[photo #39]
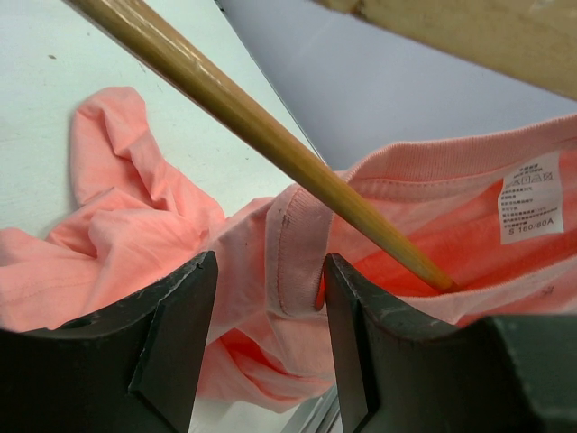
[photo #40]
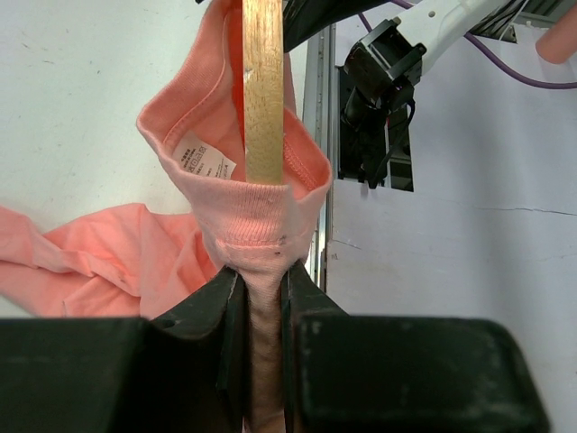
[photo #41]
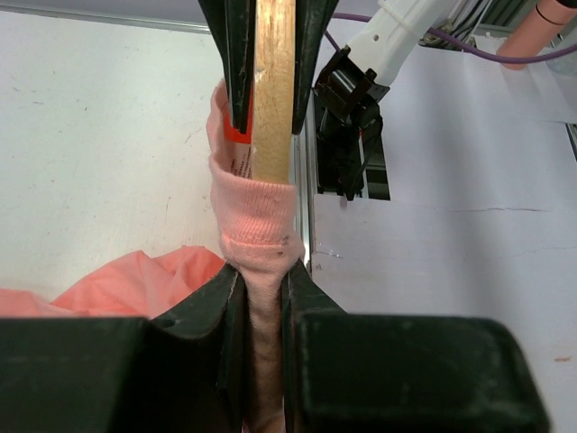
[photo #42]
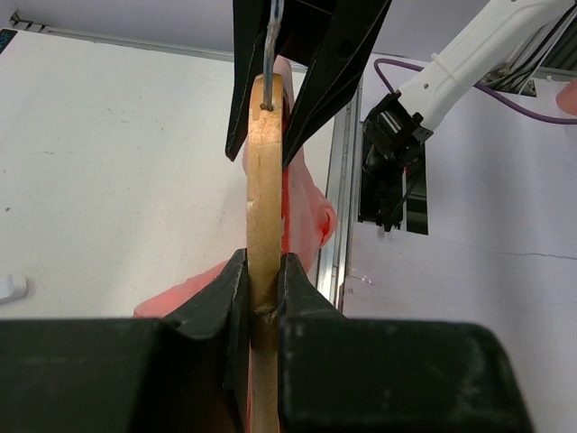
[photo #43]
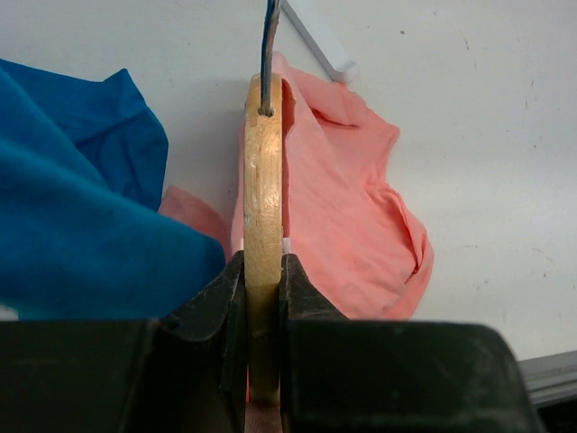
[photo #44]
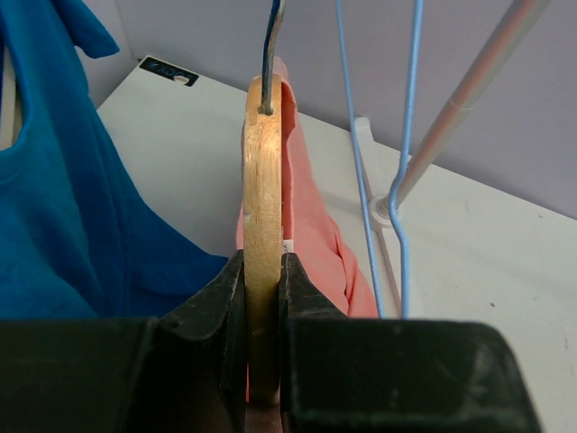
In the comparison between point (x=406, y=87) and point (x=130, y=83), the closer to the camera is point (x=406, y=87).
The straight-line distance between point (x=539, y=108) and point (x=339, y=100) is 29.5 centimetres.
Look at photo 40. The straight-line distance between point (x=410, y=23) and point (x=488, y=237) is 31.0 centimetres.
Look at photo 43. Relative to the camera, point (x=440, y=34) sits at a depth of 54.0 centimetres.
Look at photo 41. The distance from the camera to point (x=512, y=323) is 48.6 centimetres.
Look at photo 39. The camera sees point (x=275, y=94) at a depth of 69.8 centimetres.
